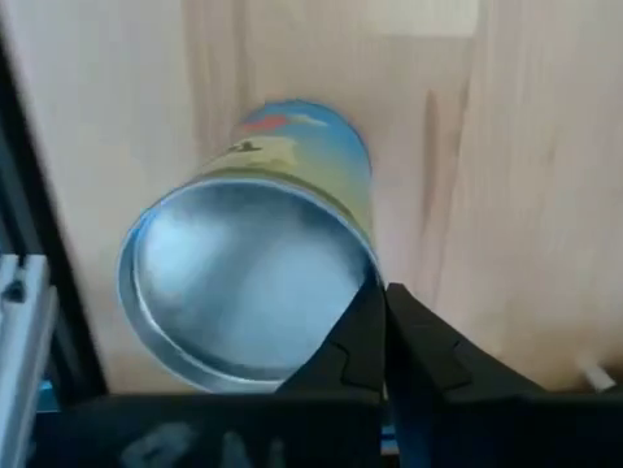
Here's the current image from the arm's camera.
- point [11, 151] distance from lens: 0.192 meters
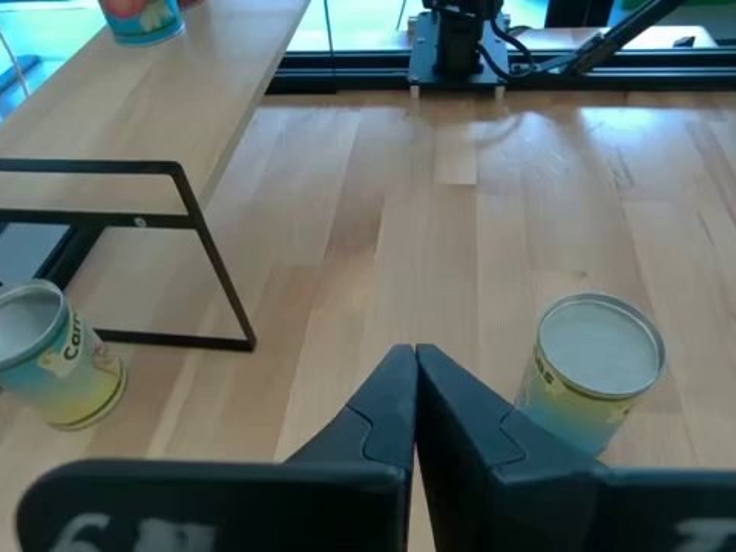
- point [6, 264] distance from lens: 0.433 meters
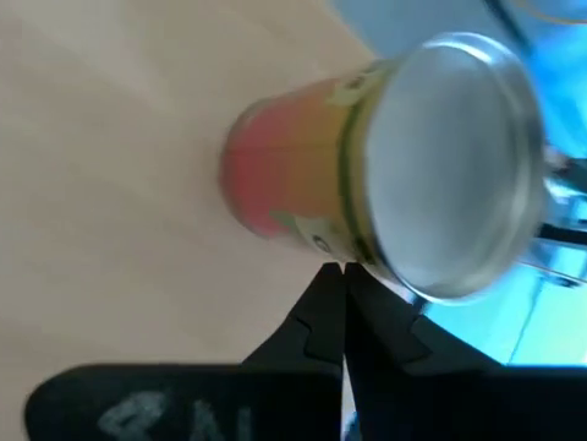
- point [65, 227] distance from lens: 0.149 meters
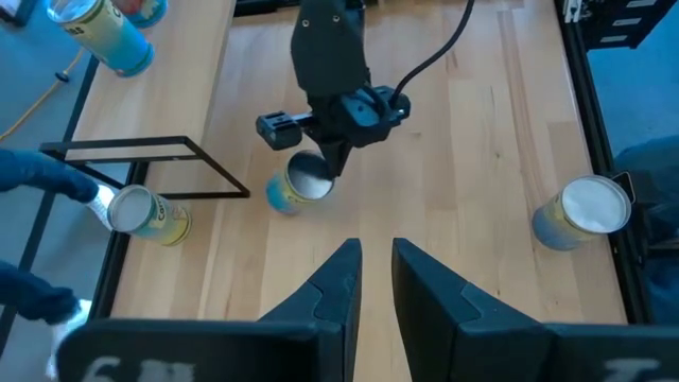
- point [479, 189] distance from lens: 0.499 meters
